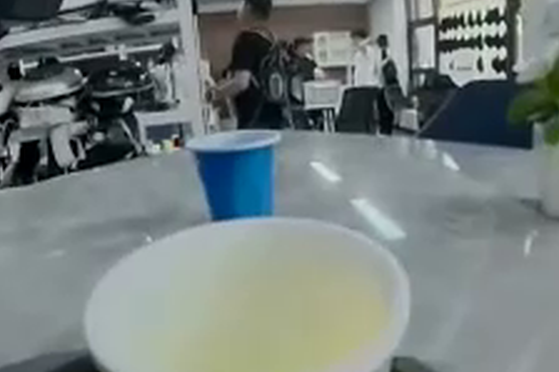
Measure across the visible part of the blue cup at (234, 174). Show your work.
Real span ≈ 5.4 cm
Opposite edges: (201, 178), (273, 171)
Span in pixels = sqrt((273 - 201)^2 + (178 - 171)^2) = 72 px
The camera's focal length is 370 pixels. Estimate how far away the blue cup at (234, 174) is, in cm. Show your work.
Depth = focal length * real span / span in pixels = 370 * 5.4 / 72 = 27.8 cm
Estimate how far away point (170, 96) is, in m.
1.758
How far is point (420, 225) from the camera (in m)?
0.287
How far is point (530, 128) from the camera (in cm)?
53.3
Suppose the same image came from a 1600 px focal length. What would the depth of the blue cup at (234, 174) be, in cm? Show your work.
Depth = focal length * real span / span in pixels = 1600 * 5.4 / 72 = 120.0 cm
